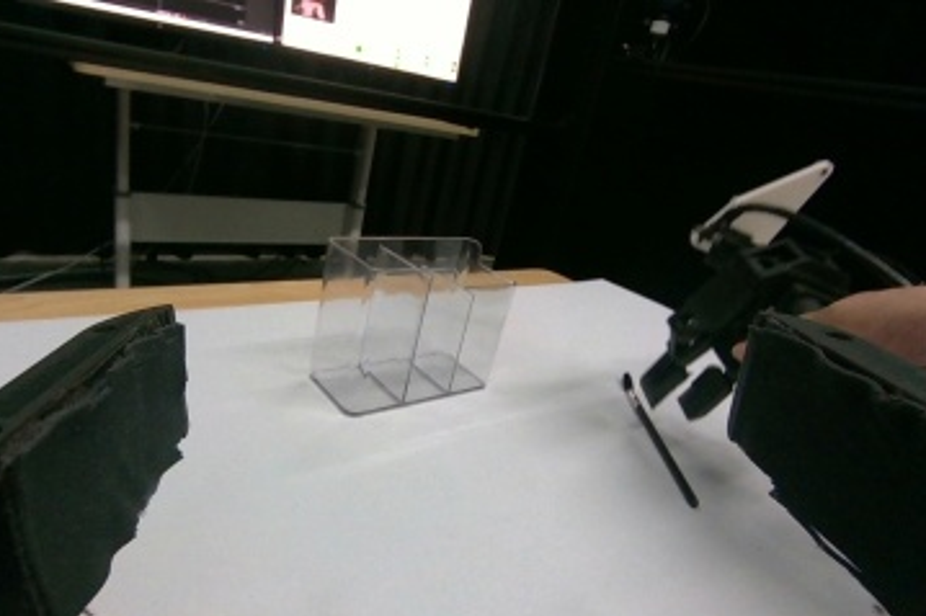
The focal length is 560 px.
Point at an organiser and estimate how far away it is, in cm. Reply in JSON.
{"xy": [413, 308], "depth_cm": 35.1}
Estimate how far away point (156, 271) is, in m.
2.054
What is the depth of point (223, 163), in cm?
204.1
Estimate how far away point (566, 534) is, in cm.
29.7
